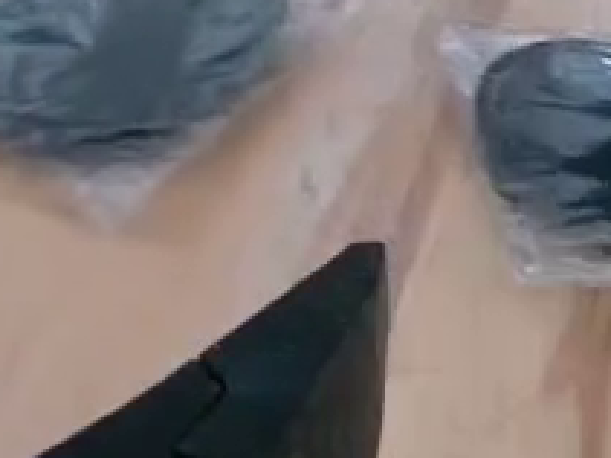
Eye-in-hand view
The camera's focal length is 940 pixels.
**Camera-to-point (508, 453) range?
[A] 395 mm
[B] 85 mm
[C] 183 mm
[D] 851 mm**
C

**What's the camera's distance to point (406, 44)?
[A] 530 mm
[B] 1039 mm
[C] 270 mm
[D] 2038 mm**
C

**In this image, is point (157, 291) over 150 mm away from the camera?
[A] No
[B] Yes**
B

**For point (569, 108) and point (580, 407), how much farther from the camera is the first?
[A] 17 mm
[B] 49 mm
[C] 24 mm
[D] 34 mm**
B

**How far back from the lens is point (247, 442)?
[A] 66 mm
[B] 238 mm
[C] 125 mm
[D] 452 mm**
A

